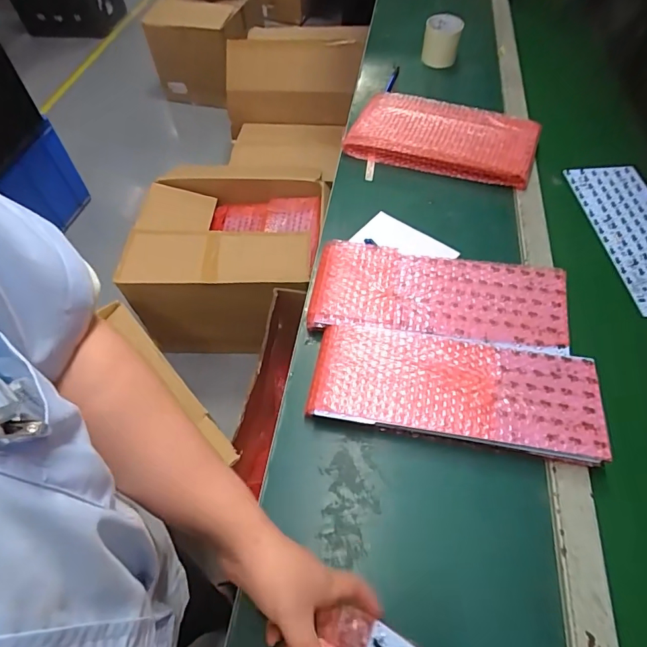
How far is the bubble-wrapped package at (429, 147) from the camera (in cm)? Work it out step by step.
Edges: (354, 122), (536, 154)
Real size ≈ 33.6 cm
Size in the image = √((536 - 354)² + (154 - 122)²) = 185 px
Focal length ≈ 440 px
Distance = focal length × real size / size in the image = 440 × 33.6 / 185 = 79.9 cm
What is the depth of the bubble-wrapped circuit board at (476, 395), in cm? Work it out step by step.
Edges: (315, 366), (603, 415)
Real size ≈ 34.4 cm
Size in the image = √((603 - 315)² + (415 - 366)²) = 292 px
Distance = focal length × real size / size in the image = 440 × 34.4 / 292 = 51.8 cm
